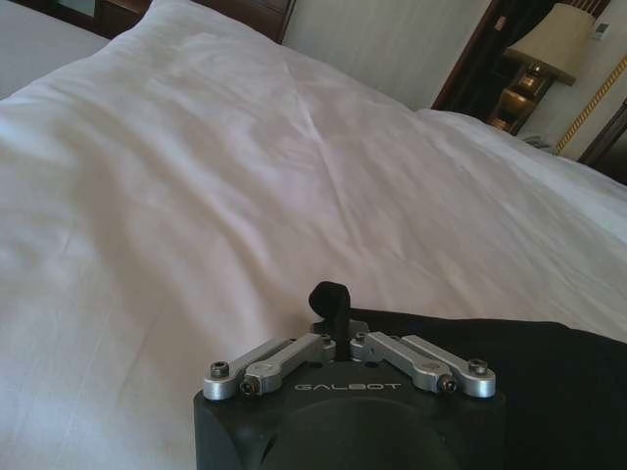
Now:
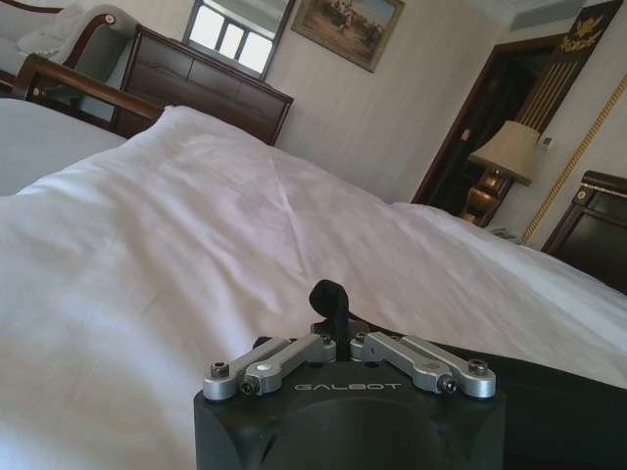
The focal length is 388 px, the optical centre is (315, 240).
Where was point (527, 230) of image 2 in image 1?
[564, 137]
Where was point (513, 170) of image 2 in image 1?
[557, 67]
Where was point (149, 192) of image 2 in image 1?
[132, 127]
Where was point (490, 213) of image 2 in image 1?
[523, 118]
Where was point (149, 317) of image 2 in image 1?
[135, 389]
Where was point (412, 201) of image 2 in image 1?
[434, 105]
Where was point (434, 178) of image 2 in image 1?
[460, 77]
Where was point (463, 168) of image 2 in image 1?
[495, 65]
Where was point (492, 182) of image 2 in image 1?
[529, 82]
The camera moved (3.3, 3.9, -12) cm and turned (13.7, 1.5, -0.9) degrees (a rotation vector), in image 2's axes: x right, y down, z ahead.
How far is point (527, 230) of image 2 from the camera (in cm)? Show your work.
In image 1: (564, 137)
Lens distortion: small
Corrected for the turn = (564, 137) rotated by (-13.7, -1.5, 0.9) degrees = (543, 237)
Parallax in x = 543 - 527 = 16 px
Pixels from centre = 543 - 315 = 228 px
Depth = (focal length · move right - pixels from centre · move ahead) / parallax = (388 · 3.3 - 228 · (-12)) / 16 = (1280.4 - (-2736)) / 16 = 4016.4 / 16 = 251.0 cm
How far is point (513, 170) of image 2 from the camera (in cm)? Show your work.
In image 1: (557, 67)
Lens distortion: small
Corrected for the turn = (557, 67) rotated by (-13.7, -1.5, 0.9) degrees = (529, 174)
Parallax in x = 529 - 513 = 16 px
Pixels from centre = 529 - 315 = 214 px
Depth = (focal length · move right - pixels from centre · move ahead) / parallax = (388 · 3.3 - 214 · (-12)) / 16 = (1280.4 - (-2568)) / 16 = 3848.4 / 16 = 240.5 cm
